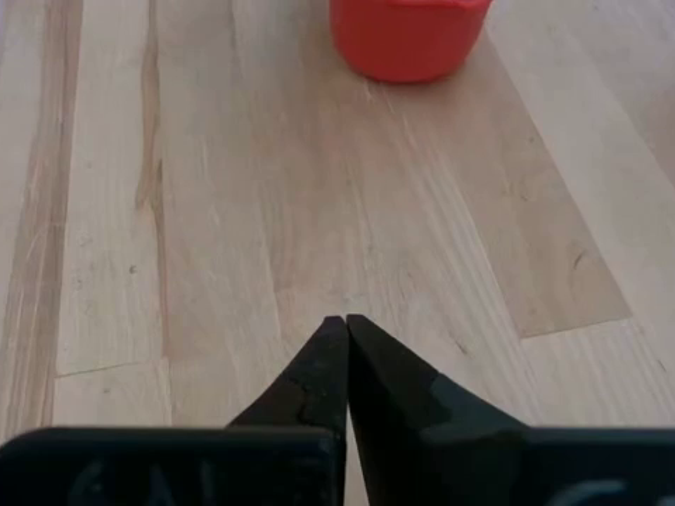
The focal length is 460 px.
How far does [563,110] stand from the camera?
23.7 cm

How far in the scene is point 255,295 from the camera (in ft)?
0.63

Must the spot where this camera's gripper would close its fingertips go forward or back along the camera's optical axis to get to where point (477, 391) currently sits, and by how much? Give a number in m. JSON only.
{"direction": "forward", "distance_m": 0.066}

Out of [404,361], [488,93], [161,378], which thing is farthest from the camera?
[488,93]

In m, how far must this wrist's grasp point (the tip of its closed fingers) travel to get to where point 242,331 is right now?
0.09

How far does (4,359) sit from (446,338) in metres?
0.18

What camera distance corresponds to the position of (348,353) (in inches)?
3.33

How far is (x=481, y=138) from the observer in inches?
9.01

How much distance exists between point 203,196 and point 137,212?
0.03m

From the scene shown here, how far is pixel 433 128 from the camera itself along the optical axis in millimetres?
231

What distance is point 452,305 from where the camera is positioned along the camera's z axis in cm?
19.0

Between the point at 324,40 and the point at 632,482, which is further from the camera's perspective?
the point at 324,40

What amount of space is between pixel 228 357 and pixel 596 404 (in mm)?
139

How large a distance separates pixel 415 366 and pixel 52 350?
0.17 meters

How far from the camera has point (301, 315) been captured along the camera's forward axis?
0.615ft

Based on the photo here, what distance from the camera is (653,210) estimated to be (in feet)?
0.69

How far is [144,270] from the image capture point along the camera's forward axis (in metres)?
0.20

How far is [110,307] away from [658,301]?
226 millimetres

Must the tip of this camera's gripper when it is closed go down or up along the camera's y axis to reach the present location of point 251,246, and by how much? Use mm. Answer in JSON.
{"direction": "up", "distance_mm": 22}

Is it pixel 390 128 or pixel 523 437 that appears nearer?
pixel 523 437

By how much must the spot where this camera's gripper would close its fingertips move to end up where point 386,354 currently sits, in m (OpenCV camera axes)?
(0.007, 0.000, -0.026)

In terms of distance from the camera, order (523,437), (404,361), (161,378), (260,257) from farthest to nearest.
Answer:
1. (260,257)
2. (161,378)
3. (404,361)
4. (523,437)

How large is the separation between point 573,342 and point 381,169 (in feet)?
0.36

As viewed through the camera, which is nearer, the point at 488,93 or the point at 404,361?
the point at 404,361

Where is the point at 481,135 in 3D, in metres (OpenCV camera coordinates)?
(0.070, -0.058, 0.230)

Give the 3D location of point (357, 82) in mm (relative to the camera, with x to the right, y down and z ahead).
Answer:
(10, -91, 245)

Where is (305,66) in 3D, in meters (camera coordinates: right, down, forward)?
(-0.018, -0.102, 0.250)
